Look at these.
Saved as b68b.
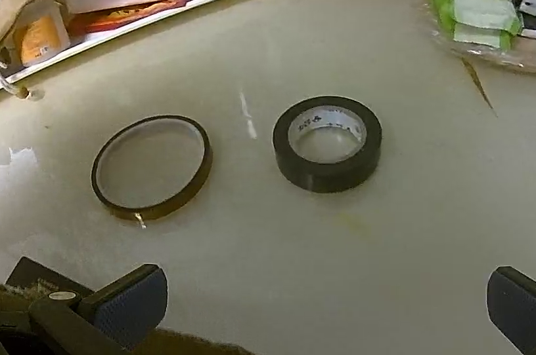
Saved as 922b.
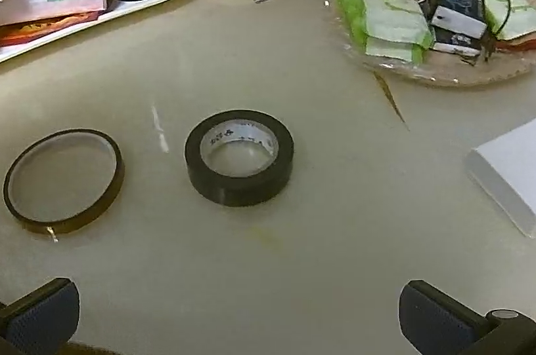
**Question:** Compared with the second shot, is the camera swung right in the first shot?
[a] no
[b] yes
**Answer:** [a]

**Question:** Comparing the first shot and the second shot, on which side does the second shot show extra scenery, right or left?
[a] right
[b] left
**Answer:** [a]

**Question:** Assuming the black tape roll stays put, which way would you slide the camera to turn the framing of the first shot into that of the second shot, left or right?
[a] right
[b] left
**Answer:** [a]

